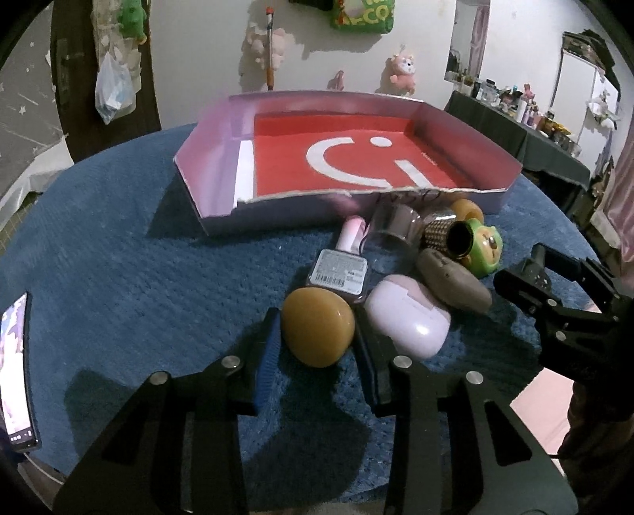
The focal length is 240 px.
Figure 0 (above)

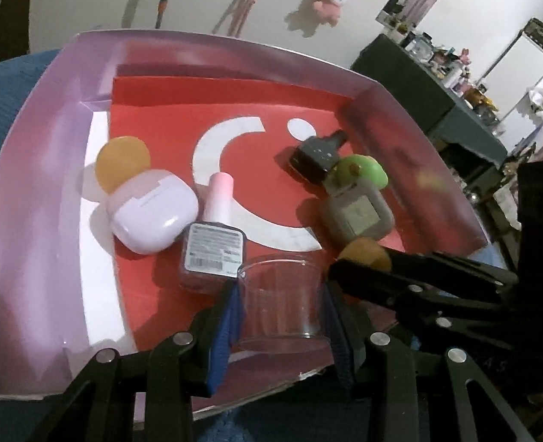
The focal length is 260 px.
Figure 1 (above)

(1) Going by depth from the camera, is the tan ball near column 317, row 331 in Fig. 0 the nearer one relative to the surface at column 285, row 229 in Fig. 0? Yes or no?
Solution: Yes
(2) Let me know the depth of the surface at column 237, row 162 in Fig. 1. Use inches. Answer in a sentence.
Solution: From where the picture was taken, the surface at column 237, row 162 in Fig. 1 is about 7.9 inches away.
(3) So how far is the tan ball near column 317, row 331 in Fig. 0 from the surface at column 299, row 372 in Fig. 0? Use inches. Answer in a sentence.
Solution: The Euclidean distance from the tan ball near column 317, row 331 in Fig. 0 to the surface at column 299, row 372 in Fig. 0 measures 1.5 inches.
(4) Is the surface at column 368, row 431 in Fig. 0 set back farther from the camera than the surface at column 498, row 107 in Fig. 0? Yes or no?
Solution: No
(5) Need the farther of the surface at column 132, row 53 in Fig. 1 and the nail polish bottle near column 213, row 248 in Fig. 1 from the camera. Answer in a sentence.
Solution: Between the nail polish bottle near column 213, row 248 in Fig. 1 and the surface at column 132, row 53 in Fig. 1, the one that lies farther from the camera is the surface at column 132, row 53 in Fig. 1.
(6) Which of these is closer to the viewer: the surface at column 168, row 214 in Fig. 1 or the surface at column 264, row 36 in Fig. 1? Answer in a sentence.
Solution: Checking the surface at column 168, row 214 in Fig. 1 against the surface at column 264, row 36 in Fig. 1, the one with less depth is the surface at column 168, row 214 in Fig. 1.
